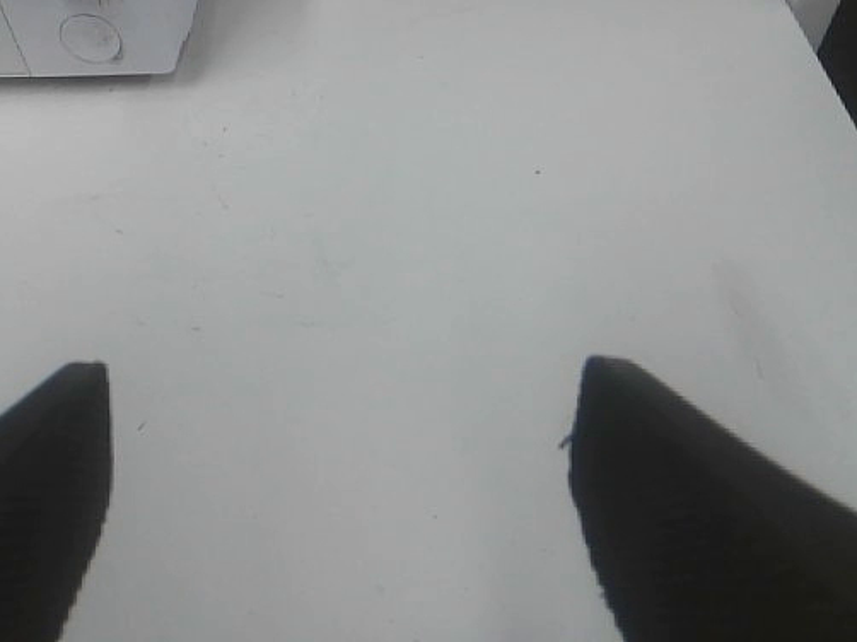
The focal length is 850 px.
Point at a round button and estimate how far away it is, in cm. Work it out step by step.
Location: (89, 36)
Opposite edges: (60, 38), (120, 38)
Size in pixels = 120 − 60 = 60 px
Physical size ≈ 3.6 cm
Distance = focal length × physical size ÷ size in pixels = 850 × 3.6 ÷ 60 = 51.0 cm
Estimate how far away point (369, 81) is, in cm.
54.3
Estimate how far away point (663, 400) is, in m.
0.10
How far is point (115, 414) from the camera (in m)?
0.40
